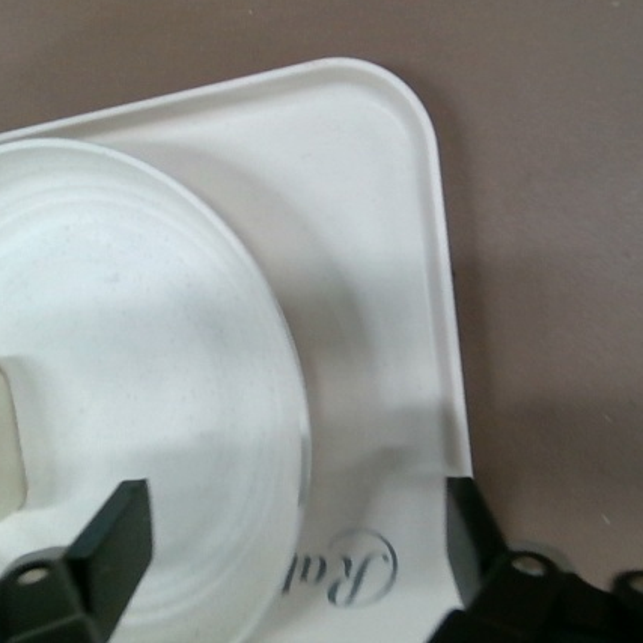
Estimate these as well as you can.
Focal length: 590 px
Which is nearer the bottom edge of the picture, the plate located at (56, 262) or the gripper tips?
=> the gripper tips
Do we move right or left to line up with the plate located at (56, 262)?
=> left
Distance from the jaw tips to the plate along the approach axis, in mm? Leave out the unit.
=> 80
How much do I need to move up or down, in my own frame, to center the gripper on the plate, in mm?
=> up: 60
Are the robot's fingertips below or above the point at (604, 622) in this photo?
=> above
